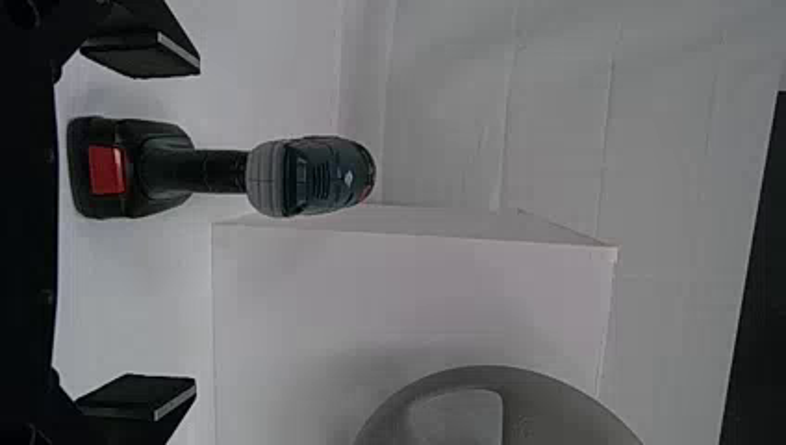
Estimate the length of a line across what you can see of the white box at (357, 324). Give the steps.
Real size ≈ 39.8 cm
Opposite edges: (216, 328), (607, 319)
Size in pixels = √((607 − 216)² + (328 − 319)²) = 391 px
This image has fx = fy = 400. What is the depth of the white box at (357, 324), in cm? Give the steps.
Distance from the camera = focal length × real size ÷ size in pixels = 400 × 39.8 ÷ 391 = 40.7 cm
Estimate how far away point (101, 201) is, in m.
0.249
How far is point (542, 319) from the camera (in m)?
0.394
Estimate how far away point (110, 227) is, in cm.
28.2
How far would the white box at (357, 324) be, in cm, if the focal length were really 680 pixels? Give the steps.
Distance from the camera = focal length × real size ÷ size in pixels = 680 × 39.8 ÷ 391 = 69.2 cm
